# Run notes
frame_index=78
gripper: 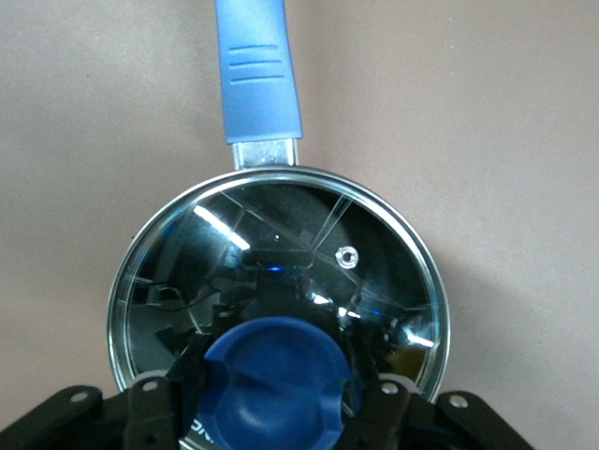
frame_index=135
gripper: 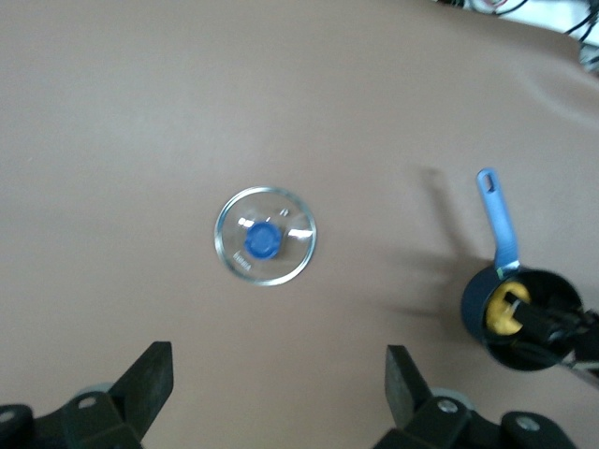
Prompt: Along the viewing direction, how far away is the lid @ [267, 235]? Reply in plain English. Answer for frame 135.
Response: The depth is 57.9 centimeters.

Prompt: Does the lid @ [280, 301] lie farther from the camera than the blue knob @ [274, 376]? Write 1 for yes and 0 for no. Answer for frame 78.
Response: 1

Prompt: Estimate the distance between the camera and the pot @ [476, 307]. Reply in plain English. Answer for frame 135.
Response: It's roughly 59.3 centimeters from the lens.

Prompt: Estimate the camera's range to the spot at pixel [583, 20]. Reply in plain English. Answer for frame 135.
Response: Roughly 60.5 centimeters.

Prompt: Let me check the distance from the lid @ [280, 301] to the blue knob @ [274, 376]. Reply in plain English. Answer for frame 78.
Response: 3.8 centimeters

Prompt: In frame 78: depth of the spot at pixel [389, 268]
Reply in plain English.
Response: I'd estimate 18.6 centimeters.

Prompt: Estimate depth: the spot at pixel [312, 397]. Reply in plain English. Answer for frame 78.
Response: 14.1 centimeters or so.

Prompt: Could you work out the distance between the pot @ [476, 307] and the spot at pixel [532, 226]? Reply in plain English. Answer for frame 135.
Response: Best guess: 19.0 centimeters.

